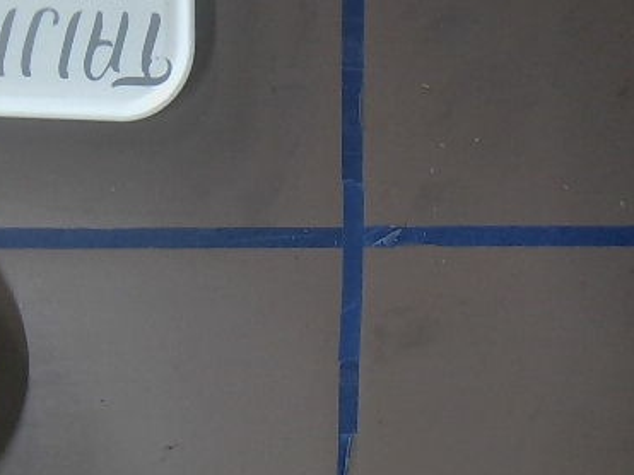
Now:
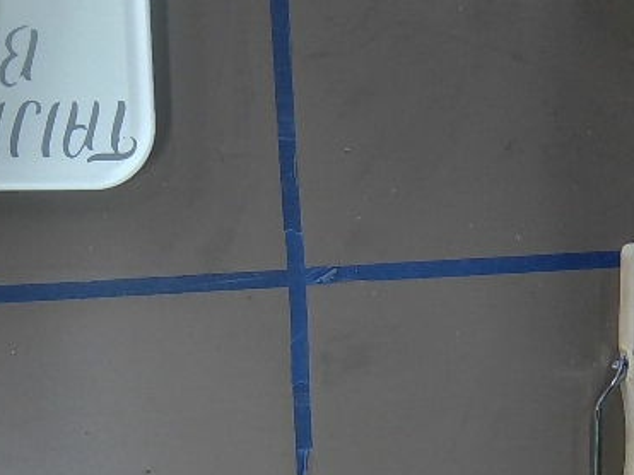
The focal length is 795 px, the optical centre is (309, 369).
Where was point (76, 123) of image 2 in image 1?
[100, 39]
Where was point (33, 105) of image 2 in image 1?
[50, 13]
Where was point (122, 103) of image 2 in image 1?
[156, 16]
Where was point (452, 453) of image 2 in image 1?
[517, 450]
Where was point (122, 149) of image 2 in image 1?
[154, 73]
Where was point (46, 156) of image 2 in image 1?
[64, 77]
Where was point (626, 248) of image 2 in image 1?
out of view
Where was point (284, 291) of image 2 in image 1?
[337, 252]
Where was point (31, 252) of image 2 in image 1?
[44, 191]
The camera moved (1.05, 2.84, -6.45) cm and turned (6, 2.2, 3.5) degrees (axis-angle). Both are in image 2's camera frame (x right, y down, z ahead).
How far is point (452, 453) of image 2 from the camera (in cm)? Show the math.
Match in image 1: (517, 450)
Lens distortion: small
Without the rotation = (517, 450) rotated by (-6, -2.2, -3.5) degrees = (495, 522)
Parallax in y = 522 − 453 = 69 px
Pixels from centre = 522 − 369 = 153 px
Depth = (focal length × move down − pixels from centre × move ahead) / parallax = (795 × 2.84 − 153 × (-6.45)) / 69 = (2257.8 − (-986.85)) / 69 = 3244.65 / 69 = 47.0 cm
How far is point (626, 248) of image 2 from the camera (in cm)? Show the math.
Match in image 1: out of view, so can't triangulate
Depth by eye ≈ 45.5 cm
